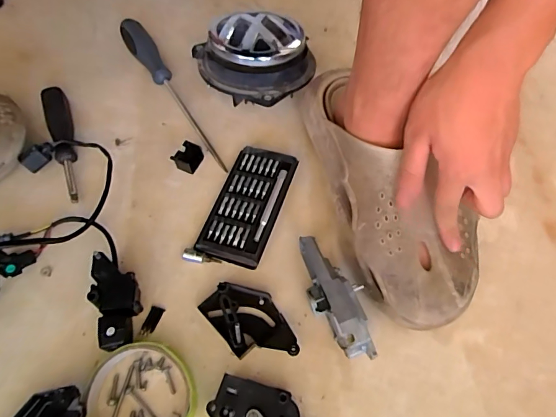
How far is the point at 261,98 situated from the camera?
0.442m

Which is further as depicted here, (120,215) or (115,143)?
(115,143)

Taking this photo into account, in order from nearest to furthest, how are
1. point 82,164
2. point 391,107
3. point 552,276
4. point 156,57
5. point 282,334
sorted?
point 391,107, point 282,334, point 552,276, point 82,164, point 156,57

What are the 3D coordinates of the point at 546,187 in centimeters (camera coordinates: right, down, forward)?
(30.4, -2.3, 43.9)

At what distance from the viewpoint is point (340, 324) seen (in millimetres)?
334

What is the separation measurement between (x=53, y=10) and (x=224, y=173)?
362 millimetres

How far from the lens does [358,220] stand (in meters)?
0.358

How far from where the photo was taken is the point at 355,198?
365 mm

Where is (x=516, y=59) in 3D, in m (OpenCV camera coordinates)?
(0.162, -0.101, 0.262)

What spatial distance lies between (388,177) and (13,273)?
1.120 ft

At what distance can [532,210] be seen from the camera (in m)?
0.426

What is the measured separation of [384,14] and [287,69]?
0.197 meters

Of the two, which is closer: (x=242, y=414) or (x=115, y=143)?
(x=242, y=414)

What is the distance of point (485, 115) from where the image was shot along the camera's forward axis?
0.281 metres

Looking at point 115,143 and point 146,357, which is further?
point 115,143

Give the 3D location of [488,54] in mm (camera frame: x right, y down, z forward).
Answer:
(141, -103, 262)

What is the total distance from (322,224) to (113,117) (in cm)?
27.7

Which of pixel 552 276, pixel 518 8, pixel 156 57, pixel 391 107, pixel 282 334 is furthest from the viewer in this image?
pixel 156 57

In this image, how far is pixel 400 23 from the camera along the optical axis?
10.08 inches

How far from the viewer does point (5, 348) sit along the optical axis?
0.376 meters

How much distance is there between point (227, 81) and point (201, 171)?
0.102 metres

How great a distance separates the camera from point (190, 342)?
37.5 centimetres

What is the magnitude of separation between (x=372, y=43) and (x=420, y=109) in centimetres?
6.1
